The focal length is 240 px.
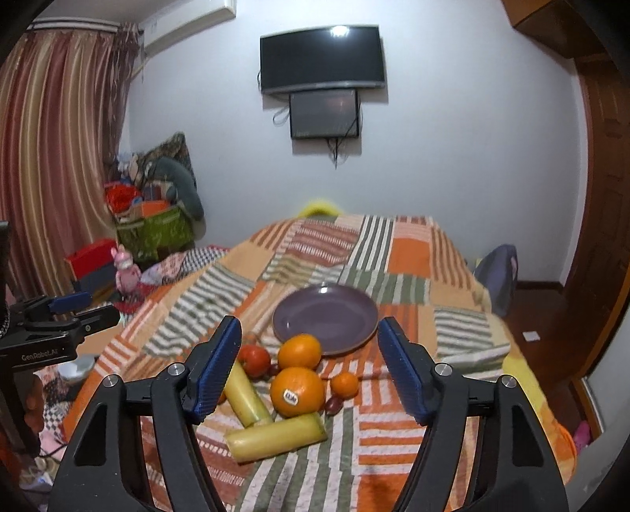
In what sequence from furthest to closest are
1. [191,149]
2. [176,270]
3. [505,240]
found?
[191,149]
[505,240]
[176,270]

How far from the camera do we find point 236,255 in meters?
0.618

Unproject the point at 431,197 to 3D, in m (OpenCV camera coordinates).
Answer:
(0.736, -0.381, 1.287)

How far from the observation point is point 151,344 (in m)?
0.377

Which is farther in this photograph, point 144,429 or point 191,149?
point 191,149

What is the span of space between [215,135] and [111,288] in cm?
115.7

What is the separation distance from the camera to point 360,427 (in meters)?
0.225

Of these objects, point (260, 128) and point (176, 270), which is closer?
point (176, 270)

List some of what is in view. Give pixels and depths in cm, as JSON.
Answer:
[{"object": "small mandarin", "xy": [345, 385], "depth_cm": 26.8}, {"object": "stickered orange", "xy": [297, 392], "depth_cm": 24.3}, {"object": "plate", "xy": [347, 335], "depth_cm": 38.7}]

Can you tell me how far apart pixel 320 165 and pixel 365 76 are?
2.007 feet

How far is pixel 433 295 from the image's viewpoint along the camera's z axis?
1.653 ft

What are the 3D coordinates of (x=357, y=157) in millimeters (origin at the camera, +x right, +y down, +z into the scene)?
(287, -596, 1299)

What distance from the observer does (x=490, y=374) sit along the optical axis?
0.263 m

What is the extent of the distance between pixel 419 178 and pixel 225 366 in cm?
145.3

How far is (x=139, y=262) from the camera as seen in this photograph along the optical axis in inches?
54.90

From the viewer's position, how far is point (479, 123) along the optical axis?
1008 millimetres

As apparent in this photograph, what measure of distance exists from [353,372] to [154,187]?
1.660 metres

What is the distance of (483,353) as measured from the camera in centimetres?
26.9
